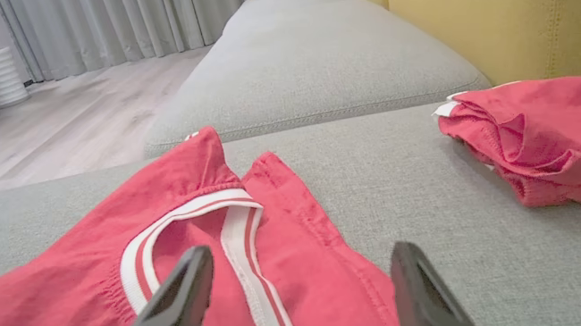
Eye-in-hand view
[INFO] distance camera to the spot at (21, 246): 339 mm
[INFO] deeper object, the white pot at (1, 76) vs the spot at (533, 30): the white pot at (1, 76)
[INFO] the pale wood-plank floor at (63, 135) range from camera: 2189 mm
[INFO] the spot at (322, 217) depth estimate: 274 mm
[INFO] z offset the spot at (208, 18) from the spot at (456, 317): 3646 mm
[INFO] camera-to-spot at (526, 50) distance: 620 mm
